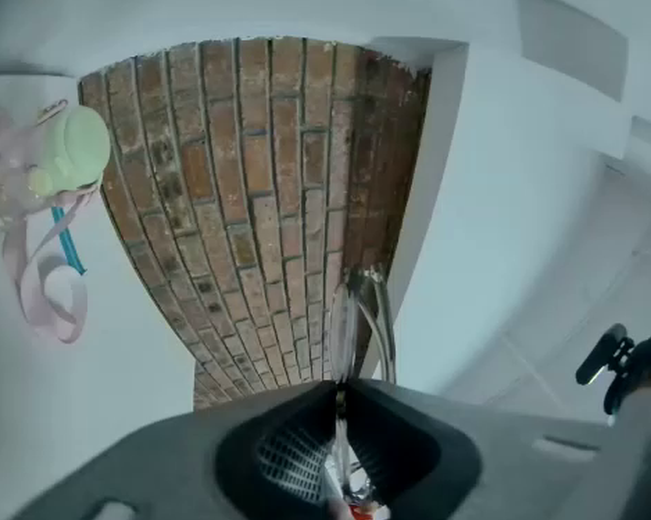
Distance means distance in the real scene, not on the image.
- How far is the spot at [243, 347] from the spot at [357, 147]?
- 70.8 cm
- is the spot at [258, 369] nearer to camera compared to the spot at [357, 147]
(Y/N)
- N
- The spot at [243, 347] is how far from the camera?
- 68.4 cm
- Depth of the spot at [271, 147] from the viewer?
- 39.1 cm
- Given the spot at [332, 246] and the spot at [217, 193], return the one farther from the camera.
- the spot at [332, 246]
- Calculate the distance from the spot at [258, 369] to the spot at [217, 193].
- 71.2 cm
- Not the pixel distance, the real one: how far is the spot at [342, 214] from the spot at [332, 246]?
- 9.4 cm
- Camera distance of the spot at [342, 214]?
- 52.8 cm
